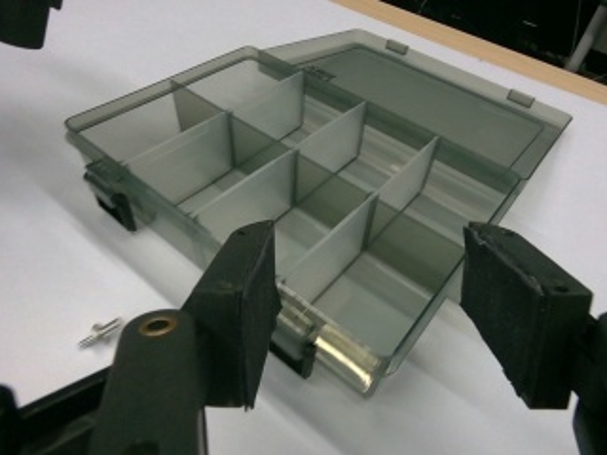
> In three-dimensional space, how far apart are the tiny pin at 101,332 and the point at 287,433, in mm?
88
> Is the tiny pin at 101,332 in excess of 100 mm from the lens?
yep
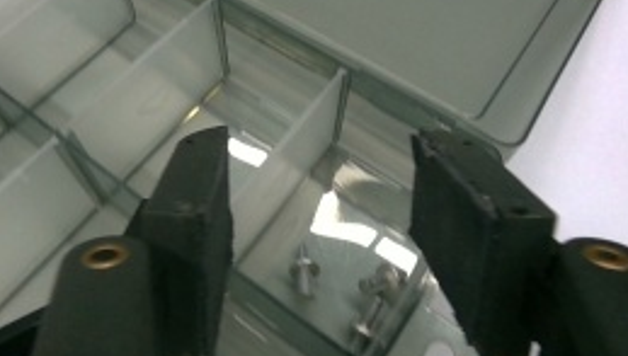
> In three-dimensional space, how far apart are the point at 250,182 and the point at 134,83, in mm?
50
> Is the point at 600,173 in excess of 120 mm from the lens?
yep
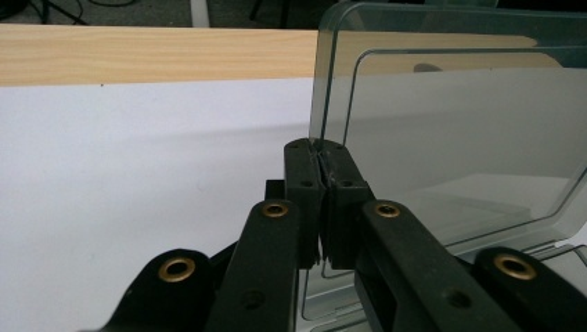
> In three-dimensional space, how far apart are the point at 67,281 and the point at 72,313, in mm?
17
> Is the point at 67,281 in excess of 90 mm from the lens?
yep
